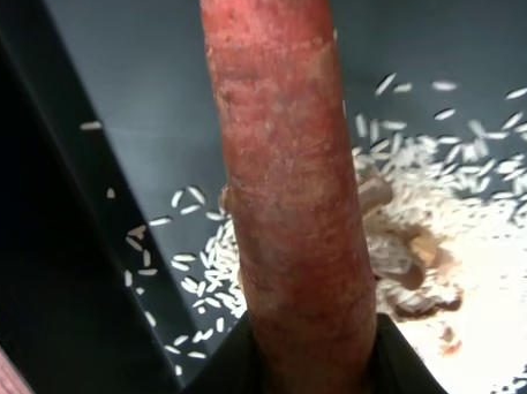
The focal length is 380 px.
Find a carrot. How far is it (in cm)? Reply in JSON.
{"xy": [270, 45], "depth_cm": 6.0}
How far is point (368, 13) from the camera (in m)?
0.101
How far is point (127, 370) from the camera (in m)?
0.134
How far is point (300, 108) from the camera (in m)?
0.062
